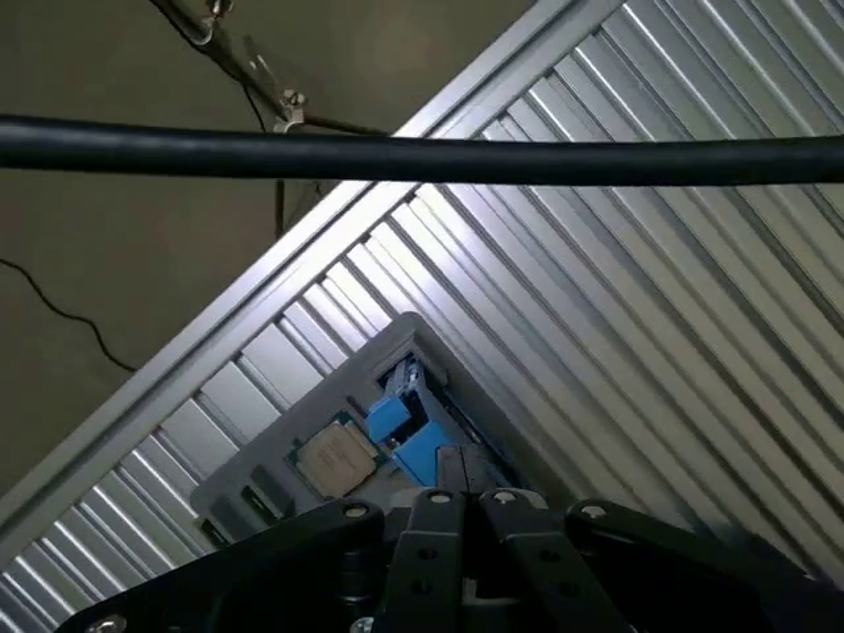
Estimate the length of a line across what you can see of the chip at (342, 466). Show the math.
Real size ~ 4.3 cm
Edges: (316, 435), (359, 485)
Size in pixels = sqrt((359 - 316)**2 + (485 - 435)**2) = 66 px
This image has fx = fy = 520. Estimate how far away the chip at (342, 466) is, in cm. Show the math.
Depth = focal length * real size / size in pixels = 520 * 4.3 / 66 = 33.9 cm
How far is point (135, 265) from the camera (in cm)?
121.3
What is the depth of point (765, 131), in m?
0.34
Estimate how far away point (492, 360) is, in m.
0.35
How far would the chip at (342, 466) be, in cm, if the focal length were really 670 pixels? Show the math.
Depth = focal length * real size / size in pixels = 670 * 4.3 / 66 = 43.7 cm
